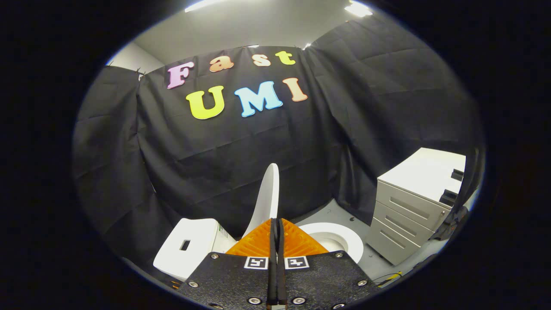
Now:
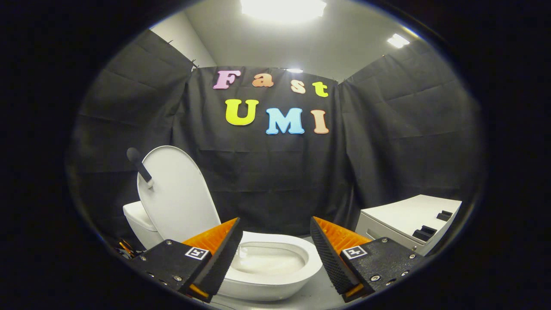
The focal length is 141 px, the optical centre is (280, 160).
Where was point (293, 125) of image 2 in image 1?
[268, 99]
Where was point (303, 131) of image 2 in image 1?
[281, 103]
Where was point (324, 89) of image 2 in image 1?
[290, 57]
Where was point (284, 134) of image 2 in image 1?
[263, 112]
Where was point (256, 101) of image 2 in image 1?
[221, 87]
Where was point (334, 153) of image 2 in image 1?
[319, 119]
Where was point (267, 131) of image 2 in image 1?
[243, 113]
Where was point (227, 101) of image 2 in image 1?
[188, 97]
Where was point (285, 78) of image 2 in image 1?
[245, 55]
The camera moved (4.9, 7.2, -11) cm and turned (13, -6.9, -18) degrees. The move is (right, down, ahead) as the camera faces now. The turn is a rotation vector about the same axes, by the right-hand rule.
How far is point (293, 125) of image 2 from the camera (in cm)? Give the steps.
In image 1: (268, 99)
Lens distortion: too large to triangulate
Estimated depth ≈ 128.8 cm
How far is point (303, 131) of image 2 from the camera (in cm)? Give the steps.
In image 1: (281, 103)
Lens distortion: too large to triangulate
Estimated depth ≈ 130.4 cm
